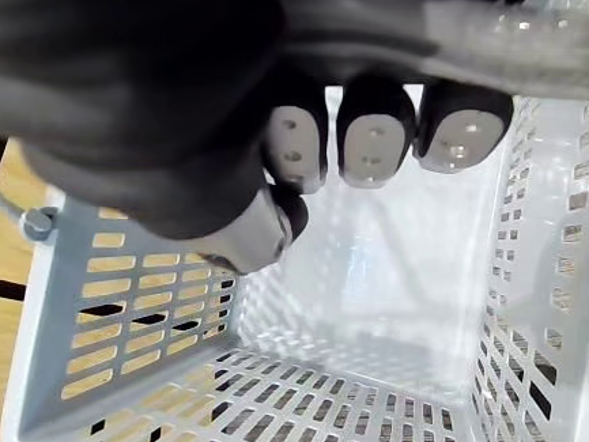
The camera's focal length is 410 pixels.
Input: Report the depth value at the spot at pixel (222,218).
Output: 8.0 cm
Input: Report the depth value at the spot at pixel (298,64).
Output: 7.3 cm
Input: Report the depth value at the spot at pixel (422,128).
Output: 9.2 cm
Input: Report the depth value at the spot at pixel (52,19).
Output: 4.3 cm
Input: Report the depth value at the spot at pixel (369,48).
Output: 6.4 cm
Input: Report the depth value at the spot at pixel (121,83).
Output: 4.9 cm
